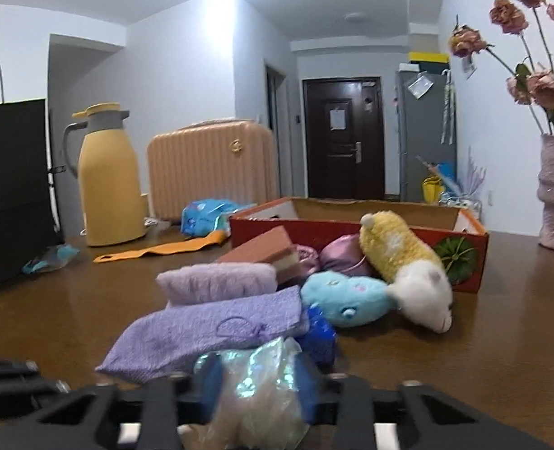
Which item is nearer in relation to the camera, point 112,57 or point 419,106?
point 419,106

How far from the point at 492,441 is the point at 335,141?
497.6 centimetres

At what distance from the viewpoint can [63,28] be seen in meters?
2.38

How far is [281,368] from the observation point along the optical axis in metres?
0.12

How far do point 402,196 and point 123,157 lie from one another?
289.8 cm

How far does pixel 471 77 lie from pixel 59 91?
15.035ft

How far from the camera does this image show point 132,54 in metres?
3.14

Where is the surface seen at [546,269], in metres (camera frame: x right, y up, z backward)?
(0.433, -0.047, -0.407)

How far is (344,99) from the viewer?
4.62 m

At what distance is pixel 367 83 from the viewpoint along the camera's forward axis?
14.617ft

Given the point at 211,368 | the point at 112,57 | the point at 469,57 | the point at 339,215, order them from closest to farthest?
the point at 211,368 < the point at 339,215 < the point at 469,57 < the point at 112,57

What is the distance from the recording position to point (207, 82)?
2932mm

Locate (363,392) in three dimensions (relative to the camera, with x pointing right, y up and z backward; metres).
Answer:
(0.025, -0.045, -0.082)

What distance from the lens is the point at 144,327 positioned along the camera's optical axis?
0.664ft

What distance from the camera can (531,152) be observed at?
1081 millimetres

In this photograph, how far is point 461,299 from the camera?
0.32 metres

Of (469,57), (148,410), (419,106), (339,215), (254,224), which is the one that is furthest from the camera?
(419,106)

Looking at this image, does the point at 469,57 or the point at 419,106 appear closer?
the point at 469,57

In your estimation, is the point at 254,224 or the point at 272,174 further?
the point at 272,174

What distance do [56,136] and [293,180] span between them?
3348 mm

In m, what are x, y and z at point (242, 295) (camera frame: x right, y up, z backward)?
(-0.027, -0.056, -0.262)

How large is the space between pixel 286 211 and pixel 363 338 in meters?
0.37

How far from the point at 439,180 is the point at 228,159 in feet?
7.99
